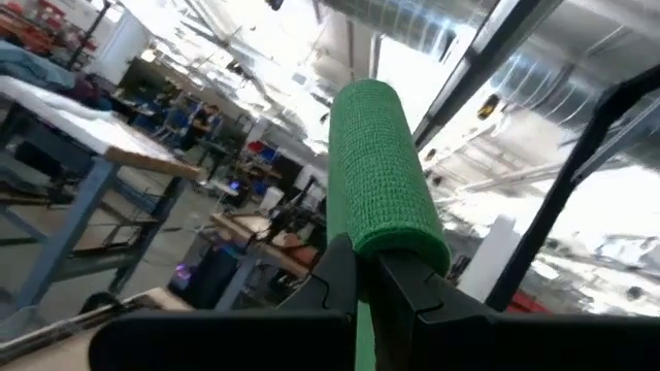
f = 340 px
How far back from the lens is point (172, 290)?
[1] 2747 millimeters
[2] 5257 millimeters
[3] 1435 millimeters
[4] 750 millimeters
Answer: [1] 2747 millimeters
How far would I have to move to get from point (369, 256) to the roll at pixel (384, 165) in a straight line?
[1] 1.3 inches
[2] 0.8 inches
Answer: [1] 1.3 inches
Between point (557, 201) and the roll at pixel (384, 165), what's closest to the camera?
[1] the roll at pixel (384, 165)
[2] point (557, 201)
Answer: [1] the roll at pixel (384, 165)
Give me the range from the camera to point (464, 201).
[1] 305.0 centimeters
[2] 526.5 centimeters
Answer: [2] 526.5 centimeters
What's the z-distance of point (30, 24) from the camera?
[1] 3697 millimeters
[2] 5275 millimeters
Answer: [1] 3697 millimeters
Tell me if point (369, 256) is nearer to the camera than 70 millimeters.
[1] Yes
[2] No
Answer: [2] No
